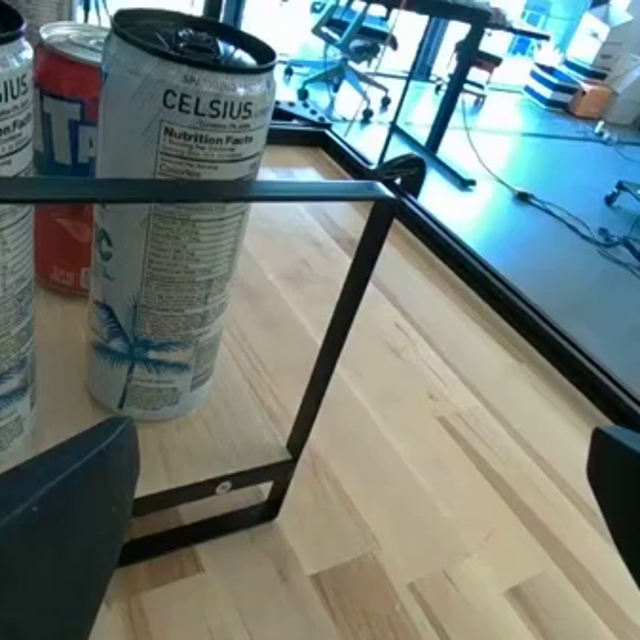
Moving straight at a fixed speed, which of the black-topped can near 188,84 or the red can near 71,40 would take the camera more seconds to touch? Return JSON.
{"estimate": "the red can"}
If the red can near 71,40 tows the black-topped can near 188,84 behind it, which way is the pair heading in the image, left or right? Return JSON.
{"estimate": "left"}
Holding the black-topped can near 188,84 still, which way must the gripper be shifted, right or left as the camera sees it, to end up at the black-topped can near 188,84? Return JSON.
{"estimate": "left"}
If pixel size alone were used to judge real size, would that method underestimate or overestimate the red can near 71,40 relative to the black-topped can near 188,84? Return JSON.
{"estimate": "underestimate"}
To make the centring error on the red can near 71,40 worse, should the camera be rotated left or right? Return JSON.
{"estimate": "right"}
